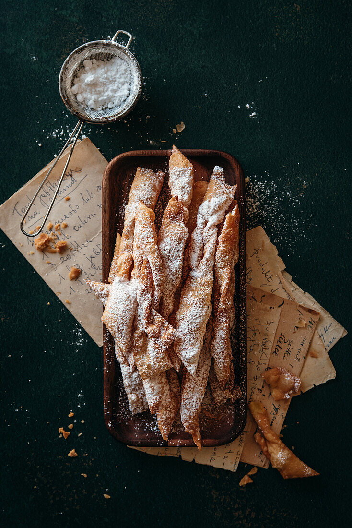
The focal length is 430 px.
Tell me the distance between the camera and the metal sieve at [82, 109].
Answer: 0.404 m
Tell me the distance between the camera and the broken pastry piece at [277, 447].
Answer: 0.405 m
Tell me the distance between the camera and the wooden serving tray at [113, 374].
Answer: 0.399 m
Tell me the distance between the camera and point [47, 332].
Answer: 0.426 m
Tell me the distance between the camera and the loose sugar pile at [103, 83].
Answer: 0.403 m
